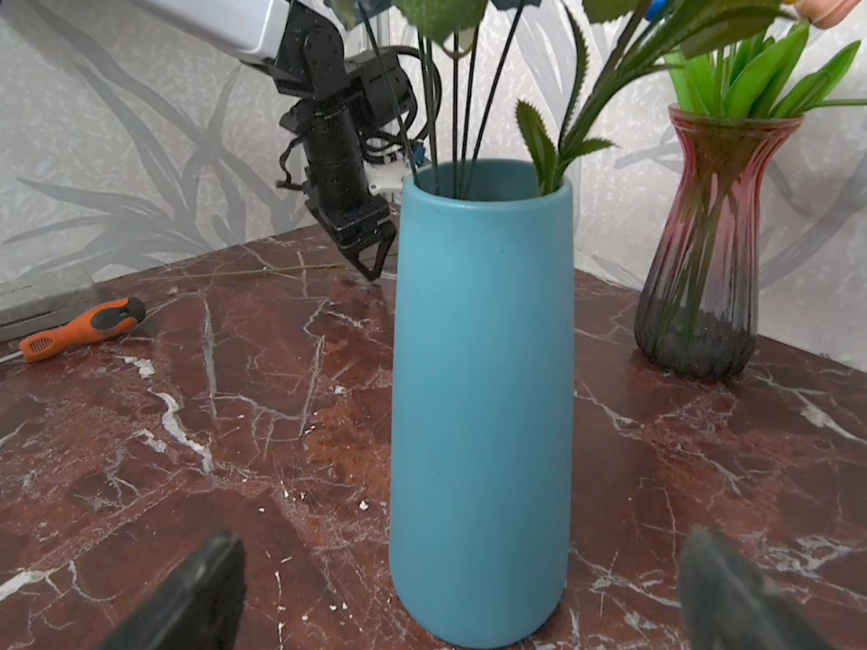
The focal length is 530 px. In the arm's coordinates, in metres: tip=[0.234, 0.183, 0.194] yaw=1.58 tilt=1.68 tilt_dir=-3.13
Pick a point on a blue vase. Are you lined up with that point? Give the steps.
Blue vase: pixel (480, 414)
Going straight down, the gripper lands: below the picture
Error right in the picture ≈ 0.013 m
Error up in the picture ≈ 0.116 m
Picture right, in the arm's axes = (cos(yaw), sin(yaw)) = (cos(1.58), sin(1.58)) = (-0.009, 1.000)
Picture up, in the arm's axes = (-sin(yaw), cos(yaw)) = (-1.000, -0.009)
Move = error right × picture right + error up × picture up = 0.013 × (-0.009, 1.000) + 0.116 × (-1.000, -0.009) = (-0.116, 0.012) m
New position = tip + move = (0.234, 0.183) + (-0.116, 0.012) = (0.118, 0.195) m
Distance to move = √((-0.116)² + 0.012²) = 0.117 m
Lined up (within 0.02 m)? 0.117 ≥ 0.02, so no
